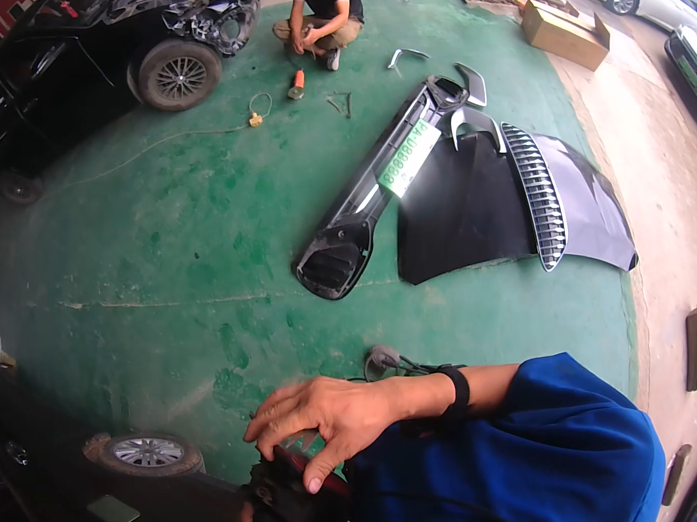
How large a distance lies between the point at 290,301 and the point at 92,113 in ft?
6.428

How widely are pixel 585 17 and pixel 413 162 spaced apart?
248.3 cm

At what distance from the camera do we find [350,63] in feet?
5.795

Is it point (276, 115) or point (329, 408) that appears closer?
point (329, 408)

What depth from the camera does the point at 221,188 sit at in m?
1.651

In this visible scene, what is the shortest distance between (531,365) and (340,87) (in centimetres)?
188.2

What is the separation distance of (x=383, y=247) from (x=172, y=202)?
1.308m

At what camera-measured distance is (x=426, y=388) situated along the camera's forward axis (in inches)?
12.22

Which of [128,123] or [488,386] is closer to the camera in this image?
[488,386]

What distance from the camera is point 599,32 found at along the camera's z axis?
128.0cm

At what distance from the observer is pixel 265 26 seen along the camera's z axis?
6.090 feet

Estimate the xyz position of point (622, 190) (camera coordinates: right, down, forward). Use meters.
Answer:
(1.855, -0.418, 1.429)

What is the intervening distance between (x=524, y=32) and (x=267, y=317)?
278.1 cm

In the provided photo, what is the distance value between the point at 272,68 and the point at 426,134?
1.214 metres

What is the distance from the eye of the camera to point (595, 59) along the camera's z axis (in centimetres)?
145.5

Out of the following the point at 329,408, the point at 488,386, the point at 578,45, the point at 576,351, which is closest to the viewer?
the point at 329,408

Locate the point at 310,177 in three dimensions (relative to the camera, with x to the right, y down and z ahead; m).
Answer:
(-0.203, -0.446, 1.605)

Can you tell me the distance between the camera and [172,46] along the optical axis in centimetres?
127.2

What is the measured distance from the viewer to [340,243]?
1426mm

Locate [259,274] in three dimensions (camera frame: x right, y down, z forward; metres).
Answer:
(-0.457, 0.075, 1.545)

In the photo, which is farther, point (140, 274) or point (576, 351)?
point (140, 274)

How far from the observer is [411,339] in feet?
4.601

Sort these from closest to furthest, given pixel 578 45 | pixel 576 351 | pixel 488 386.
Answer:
pixel 488 386 → pixel 576 351 → pixel 578 45
